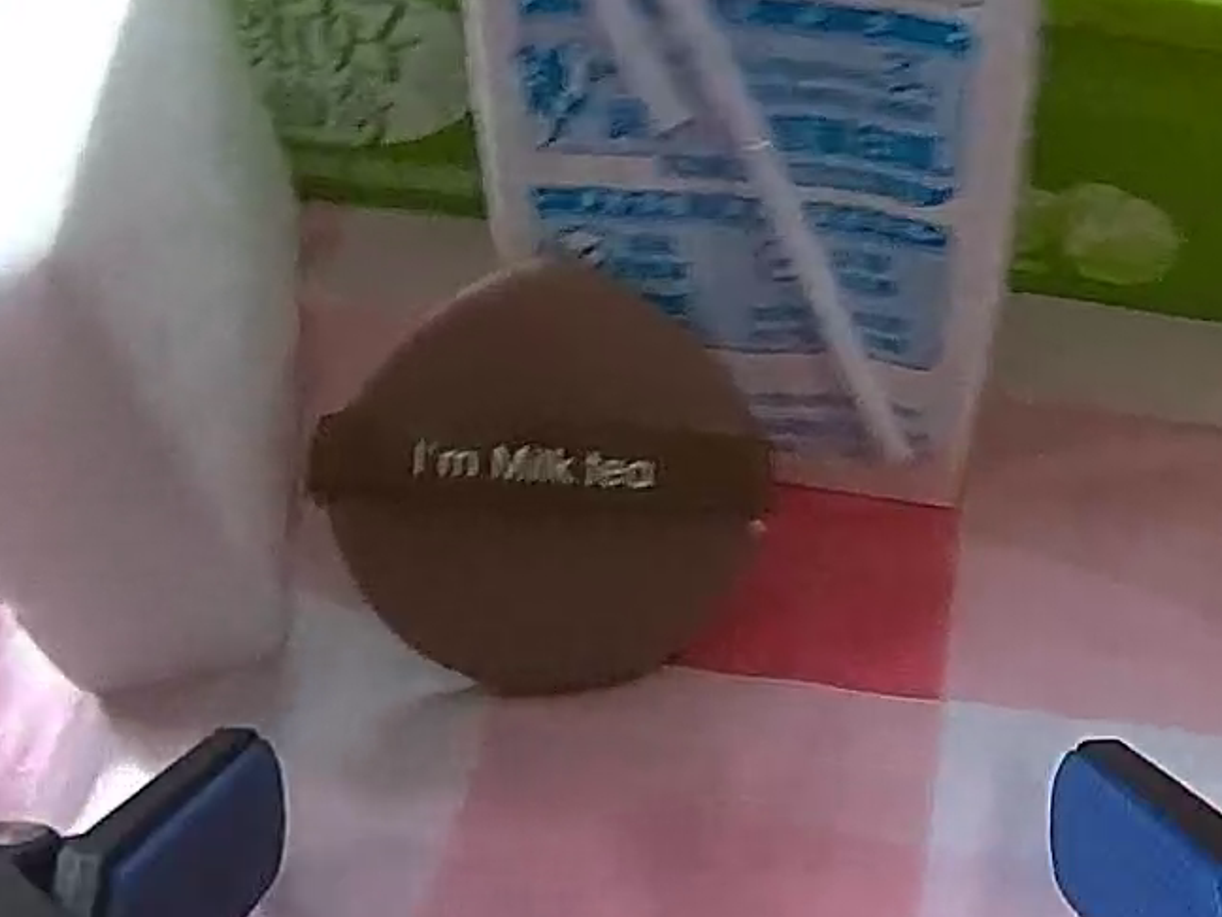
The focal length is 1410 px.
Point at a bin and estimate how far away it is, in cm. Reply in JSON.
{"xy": [1221, 104], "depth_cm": 18.9}
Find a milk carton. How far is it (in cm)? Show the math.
Pixel: (749, 85)
Opposite edges: (465, 55), (1036, 83)
Span in the image = sqrt((1036 - 465)^2 + (83 - 55)^2) = 572 px
True span ≈ 6.6 cm
Depth = focal length * true span / span in the image = 1410 * 6.6 / 572 = 16.3 cm
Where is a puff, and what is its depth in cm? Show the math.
Pixel: (542, 478)
Opposite edges: (397, 637), (702, 348)
Span in the image = sqrt((702 - 397)^2 + (637 - 348)^2) = 420 px
True span ≈ 5.3 cm
Depth = focal length * true span / span in the image = 1410 * 5.3 / 420 = 17.8 cm
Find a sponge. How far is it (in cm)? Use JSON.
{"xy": [89, 293], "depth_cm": 13.3}
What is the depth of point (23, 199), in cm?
13.4
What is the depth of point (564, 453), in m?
0.172
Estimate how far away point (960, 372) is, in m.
0.181
